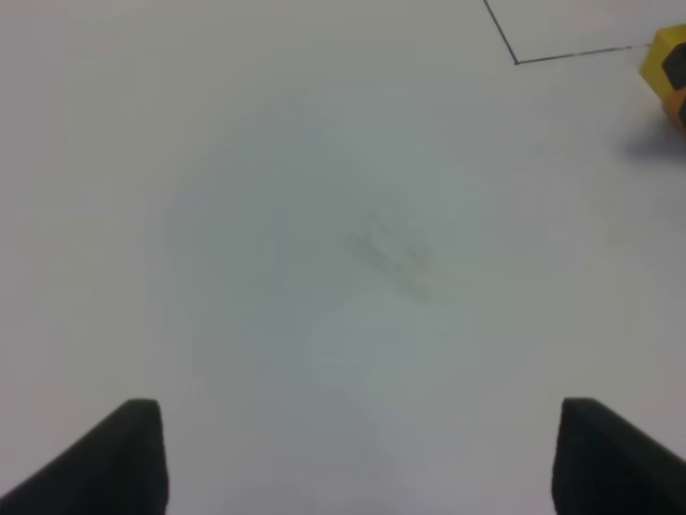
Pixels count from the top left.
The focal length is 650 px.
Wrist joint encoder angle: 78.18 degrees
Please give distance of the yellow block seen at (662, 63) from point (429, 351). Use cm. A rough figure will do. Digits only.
25
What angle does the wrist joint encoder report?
The wrist joint encoder reports 78.18 degrees.
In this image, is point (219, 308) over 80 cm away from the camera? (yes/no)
no
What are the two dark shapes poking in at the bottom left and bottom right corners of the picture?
The gripper's fingers
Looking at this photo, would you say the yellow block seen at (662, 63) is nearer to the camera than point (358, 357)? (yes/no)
no
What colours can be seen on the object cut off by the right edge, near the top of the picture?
It is yellow-orange with black patches.
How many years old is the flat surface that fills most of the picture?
The photo doesn't show how old the surface is, so I can't tell.
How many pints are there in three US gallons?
24 pints
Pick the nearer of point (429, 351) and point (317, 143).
point (429, 351)
